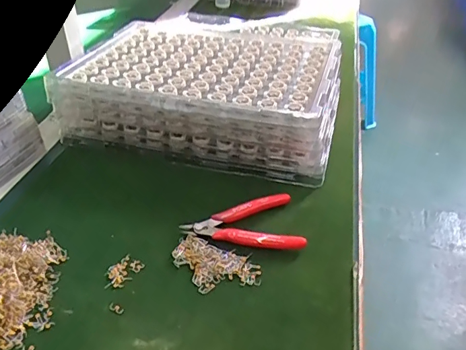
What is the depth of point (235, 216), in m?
0.481
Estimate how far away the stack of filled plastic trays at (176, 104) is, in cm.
65.5
